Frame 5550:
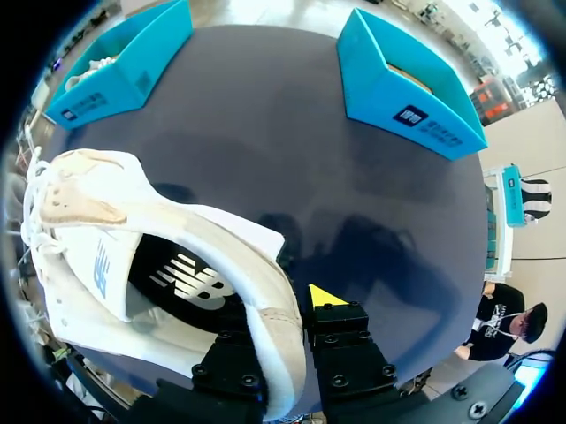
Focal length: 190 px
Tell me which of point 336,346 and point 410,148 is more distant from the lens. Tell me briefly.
I'd go with point 410,148.

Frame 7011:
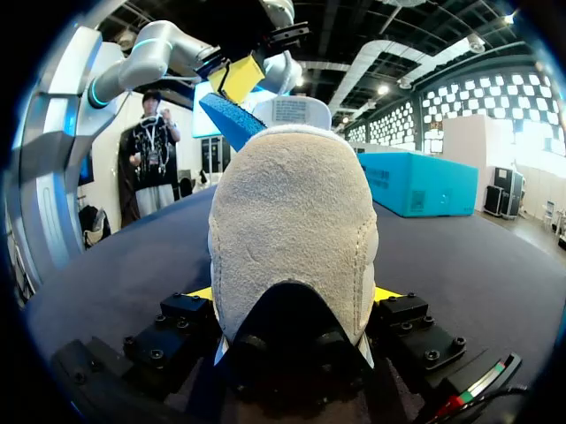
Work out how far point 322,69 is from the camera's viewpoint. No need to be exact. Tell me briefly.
Roughly 399 cm from the viewpoint.

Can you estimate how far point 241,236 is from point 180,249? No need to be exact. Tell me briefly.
I'd say 22 cm.

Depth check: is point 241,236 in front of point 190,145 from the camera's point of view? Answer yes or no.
Yes

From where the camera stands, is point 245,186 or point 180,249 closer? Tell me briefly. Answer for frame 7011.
Point 245,186 sits closer.

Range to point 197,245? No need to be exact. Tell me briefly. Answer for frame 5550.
That's 7 cm.

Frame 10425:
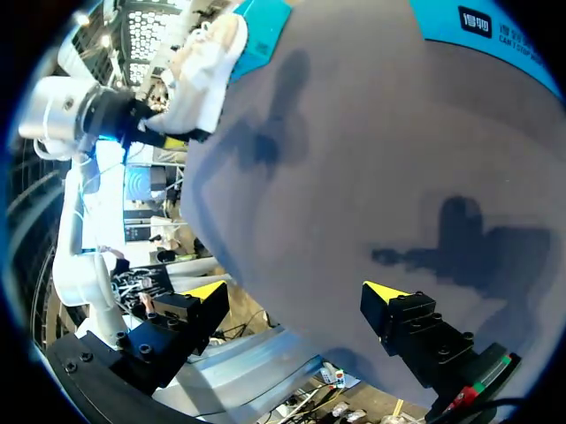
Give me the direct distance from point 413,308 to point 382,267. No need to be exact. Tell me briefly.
The distance is about 19 cm.

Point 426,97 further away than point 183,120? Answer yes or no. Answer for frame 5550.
No

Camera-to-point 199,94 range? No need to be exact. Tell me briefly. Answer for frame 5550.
It's about 25 cm away.

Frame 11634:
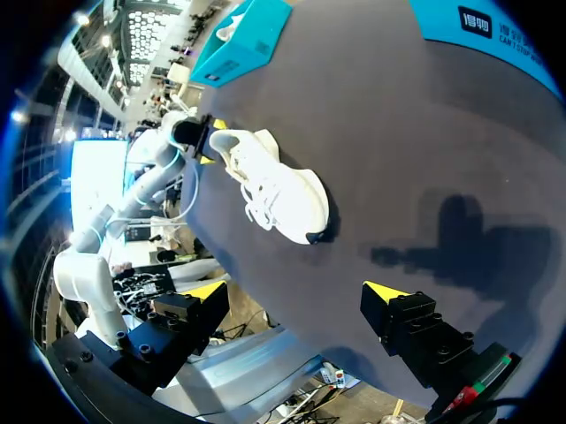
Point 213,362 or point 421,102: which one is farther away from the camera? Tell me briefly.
The farther one is point 213,362.

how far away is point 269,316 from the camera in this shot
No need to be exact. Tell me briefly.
106 cm, roughly.

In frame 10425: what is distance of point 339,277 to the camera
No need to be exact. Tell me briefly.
29 cm.

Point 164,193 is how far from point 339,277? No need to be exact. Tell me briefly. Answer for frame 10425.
Looks like 308 cm.

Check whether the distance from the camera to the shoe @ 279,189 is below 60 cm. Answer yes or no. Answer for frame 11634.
Yes

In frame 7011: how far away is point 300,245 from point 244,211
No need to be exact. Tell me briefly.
My estimate is 2 cm.

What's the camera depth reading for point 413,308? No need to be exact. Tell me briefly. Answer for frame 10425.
That's 6 cm.

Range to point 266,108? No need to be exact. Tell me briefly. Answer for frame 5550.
Somewhere near 28 cm.

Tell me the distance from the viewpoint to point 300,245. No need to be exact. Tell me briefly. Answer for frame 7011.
It's about 6 cm away.

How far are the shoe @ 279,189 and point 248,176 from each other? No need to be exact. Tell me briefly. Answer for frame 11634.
approx 7 cm

